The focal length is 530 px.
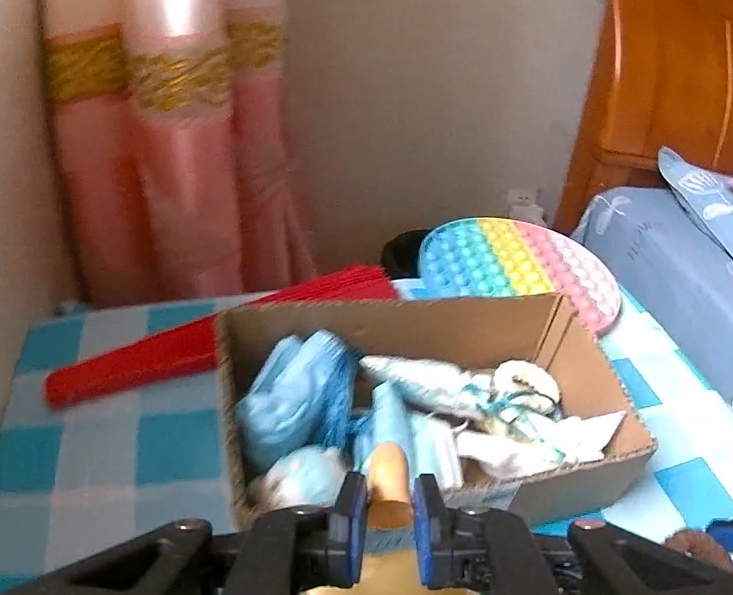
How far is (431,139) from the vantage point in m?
1.127

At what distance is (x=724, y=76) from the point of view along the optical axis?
980 mm

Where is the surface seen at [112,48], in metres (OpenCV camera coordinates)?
(-0.235, -0.236, 0.415)

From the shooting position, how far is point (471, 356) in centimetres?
36.5

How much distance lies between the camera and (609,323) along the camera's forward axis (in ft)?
1.428

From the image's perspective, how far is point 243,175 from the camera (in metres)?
0.550

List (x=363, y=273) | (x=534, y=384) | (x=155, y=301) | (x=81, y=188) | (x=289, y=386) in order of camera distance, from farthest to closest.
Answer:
(x=155, y=301) → (x=81, y=188) → (x=363, y=273) → (x=534, y=384) → (x=289, y=386)

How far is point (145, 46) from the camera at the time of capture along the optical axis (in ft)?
1.211

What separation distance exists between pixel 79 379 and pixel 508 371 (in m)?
0.303

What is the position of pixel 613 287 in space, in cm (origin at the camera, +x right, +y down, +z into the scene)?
(24.1, -1.4, 48.3)

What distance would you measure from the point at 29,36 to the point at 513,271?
509mm

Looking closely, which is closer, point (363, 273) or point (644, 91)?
point (363, 273)

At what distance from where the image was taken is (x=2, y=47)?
1.041ft

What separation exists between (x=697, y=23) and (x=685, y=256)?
0.596 metres

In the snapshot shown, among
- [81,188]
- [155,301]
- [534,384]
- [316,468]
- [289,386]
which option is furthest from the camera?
[155,301]

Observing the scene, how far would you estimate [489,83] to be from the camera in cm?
106.9

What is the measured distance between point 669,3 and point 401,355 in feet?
3.574

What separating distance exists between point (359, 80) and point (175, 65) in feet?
2.309

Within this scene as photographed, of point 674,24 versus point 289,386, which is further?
point 674,24

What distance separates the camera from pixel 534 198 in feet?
4.180

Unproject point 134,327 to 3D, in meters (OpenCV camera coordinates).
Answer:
(-0.185, 0.020, 0.396)

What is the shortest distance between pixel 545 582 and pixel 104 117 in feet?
1.698

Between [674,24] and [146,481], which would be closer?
[146,481]
